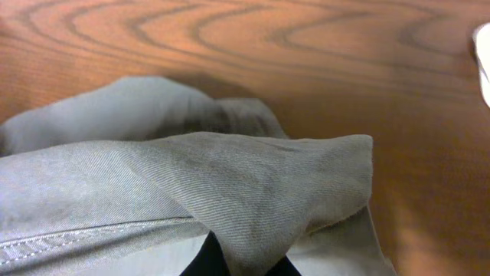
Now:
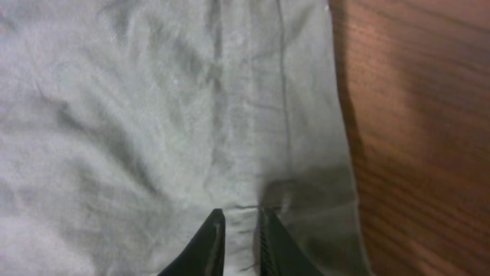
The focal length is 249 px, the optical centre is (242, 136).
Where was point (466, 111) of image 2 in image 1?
[299, 107]
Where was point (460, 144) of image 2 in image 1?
[300, 123]
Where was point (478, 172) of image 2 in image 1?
[311, 134]
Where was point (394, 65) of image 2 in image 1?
[261, 93]
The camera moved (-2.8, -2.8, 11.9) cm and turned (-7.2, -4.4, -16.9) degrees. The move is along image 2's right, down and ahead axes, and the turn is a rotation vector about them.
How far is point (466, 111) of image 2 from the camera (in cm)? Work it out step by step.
In image 1: (299, 107)
Lens distortion: small
Corrected for the turn = (299, 107) rotated by (7.2, 4.4, 16.9) degrees = (332, 96)
Parallax in x = 332 - 466 = -134 px
Pixels from centre = 332 - 242 = 90 px
Depth = (focal length · move right - pixels from centre · move ahead) / parallax = (249 · (-2.8) - 90 · 11.9) / (-134) = (-697.2 - 1071) / (-134) = -1768.2 / (-134) = 13.2 cm
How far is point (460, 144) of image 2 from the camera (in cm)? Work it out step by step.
In image 1: (300, 123)
Lens distortion: small
Corrected for the turn = (300, 123) rotated by (7.2, 4.4, 16.9) degrees = (327, 112)
Parallax in x = 327 - 460 = -133 px
Pixels from centre = 327 - 242 = 85 px
Depth = (focal length · move right - pixels from centre · move ahead) / parallax = (249 · (-2.8) - 85 · 11.9) / (-133) = (-697.2 - 1011.5) / (-133) = -1708.7 / (-133) = 12.8 cm
